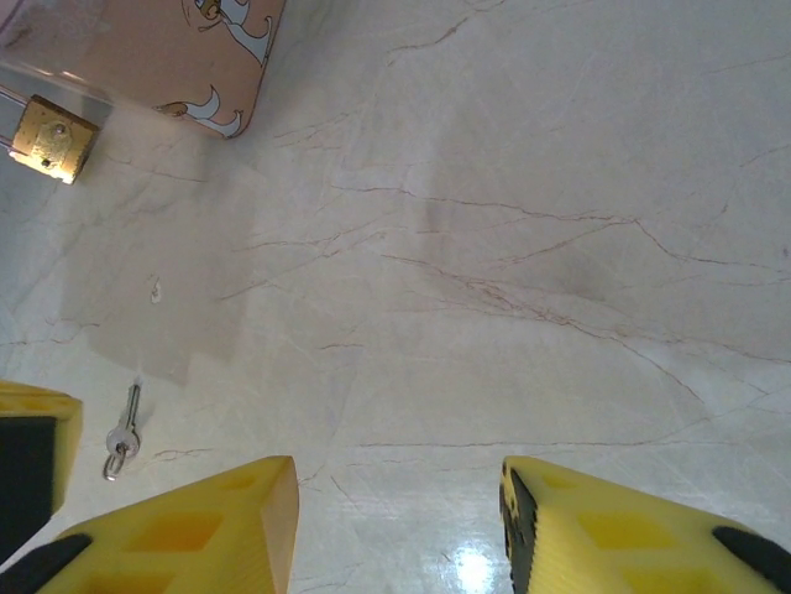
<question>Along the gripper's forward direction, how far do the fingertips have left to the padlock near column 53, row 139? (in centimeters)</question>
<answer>Around 14.8 centimeters to go.</answer>
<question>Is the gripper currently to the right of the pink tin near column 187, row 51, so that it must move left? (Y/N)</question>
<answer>Y.</answer>
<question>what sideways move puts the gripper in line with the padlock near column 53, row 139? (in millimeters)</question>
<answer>147 millimeters left to line up with the padlock near column 53, row 139.</answer>
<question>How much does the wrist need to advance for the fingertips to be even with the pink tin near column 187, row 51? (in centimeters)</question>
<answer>Approximately 10.6 centimeters.</answer>
